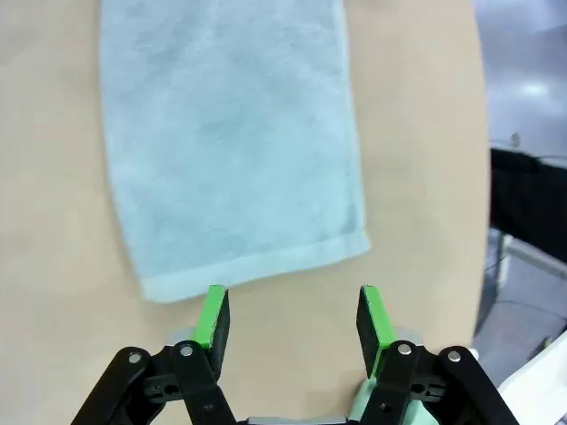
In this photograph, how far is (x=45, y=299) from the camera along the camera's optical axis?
20.5 cm

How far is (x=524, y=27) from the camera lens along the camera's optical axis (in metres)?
1.301

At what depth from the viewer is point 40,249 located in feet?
0.644

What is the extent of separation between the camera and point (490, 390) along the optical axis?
0.072 m

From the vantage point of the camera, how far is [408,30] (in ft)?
0.762

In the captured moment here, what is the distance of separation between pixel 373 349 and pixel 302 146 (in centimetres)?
15.7

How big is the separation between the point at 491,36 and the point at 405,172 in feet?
5.327

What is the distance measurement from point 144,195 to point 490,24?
1.815m

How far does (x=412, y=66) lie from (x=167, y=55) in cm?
19.1

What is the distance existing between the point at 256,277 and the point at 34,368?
229 millimetres

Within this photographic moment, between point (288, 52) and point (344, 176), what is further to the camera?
point (344, 176)

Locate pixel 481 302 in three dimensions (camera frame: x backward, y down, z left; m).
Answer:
(-1.003, 0.324, -0.714)

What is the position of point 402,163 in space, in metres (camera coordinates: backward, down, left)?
(-0.257, -0.041, -0.099)

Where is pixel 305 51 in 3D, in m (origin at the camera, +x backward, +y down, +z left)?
(-0.215, -0.116, -0.016)

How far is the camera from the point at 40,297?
0.203 metres

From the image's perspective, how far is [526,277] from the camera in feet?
5.459

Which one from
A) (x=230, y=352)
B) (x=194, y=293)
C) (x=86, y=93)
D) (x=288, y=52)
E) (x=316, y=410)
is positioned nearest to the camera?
(x=86, y=93)

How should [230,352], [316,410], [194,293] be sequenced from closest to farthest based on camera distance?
[194,293]
[230,352]
[316,410]

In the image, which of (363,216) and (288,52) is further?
(363,216)

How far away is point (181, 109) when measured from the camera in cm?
20.4

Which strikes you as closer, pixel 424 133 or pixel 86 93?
pixel 86 93

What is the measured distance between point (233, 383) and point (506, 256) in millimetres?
1779

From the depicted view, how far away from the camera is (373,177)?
0.252 meters
